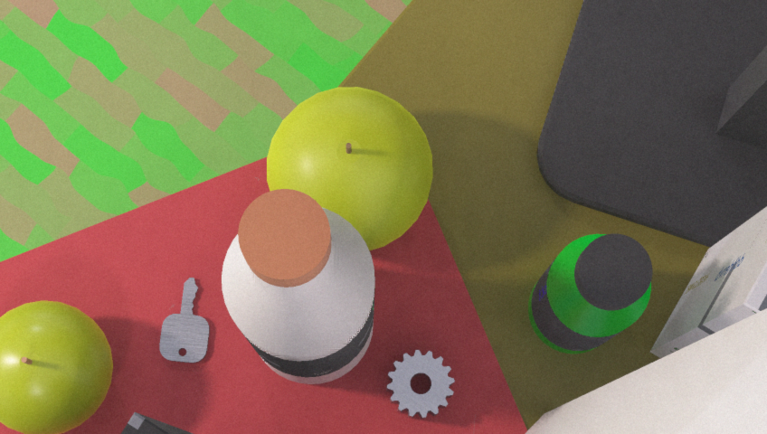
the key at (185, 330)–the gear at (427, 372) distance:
12.0 centimeters
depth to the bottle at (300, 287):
46.5 centimeters
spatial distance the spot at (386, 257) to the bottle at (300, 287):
21.5 centimeters
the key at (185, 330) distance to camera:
66.6 centimeters
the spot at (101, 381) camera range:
62.6 centimeters
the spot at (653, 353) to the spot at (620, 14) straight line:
17.3 centimeters
